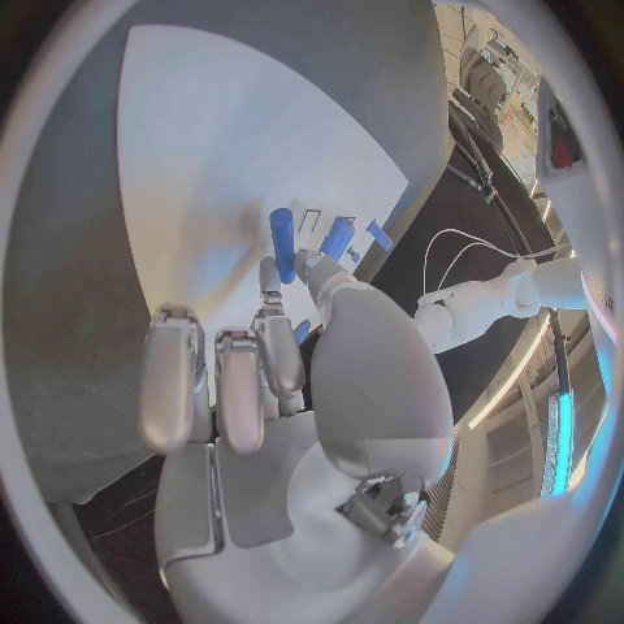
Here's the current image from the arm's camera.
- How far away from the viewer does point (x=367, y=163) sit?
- approximately 15.6 centimeters
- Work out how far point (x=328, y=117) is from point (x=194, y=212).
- approximately 10.1 centimeters
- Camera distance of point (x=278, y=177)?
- approximately 10.3 centimeters
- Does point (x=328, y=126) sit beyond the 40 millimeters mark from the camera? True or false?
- true
